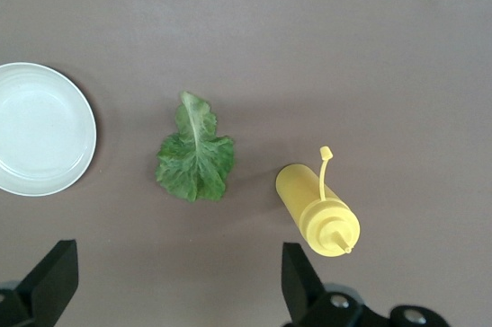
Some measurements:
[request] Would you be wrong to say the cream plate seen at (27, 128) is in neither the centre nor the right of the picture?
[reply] no
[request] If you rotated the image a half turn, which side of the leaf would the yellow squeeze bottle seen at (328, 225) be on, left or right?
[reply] left
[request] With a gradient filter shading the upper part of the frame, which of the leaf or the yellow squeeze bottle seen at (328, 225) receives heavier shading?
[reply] the leaf
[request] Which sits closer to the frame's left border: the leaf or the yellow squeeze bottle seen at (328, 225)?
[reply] the leaf
